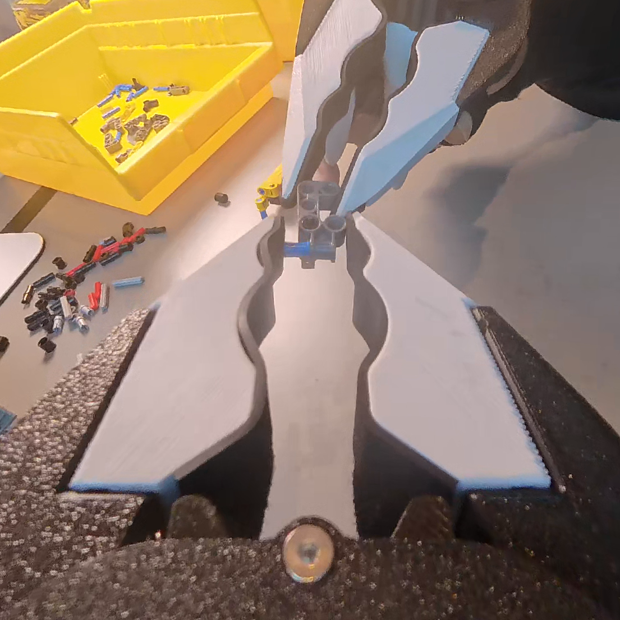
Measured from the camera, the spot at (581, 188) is ten inches away.
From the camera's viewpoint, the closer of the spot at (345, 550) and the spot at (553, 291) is the spot at (345, 550).
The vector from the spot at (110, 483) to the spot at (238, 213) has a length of twelve inches.
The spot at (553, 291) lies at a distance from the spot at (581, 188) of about three inches.
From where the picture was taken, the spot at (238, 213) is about thirteen inches away.
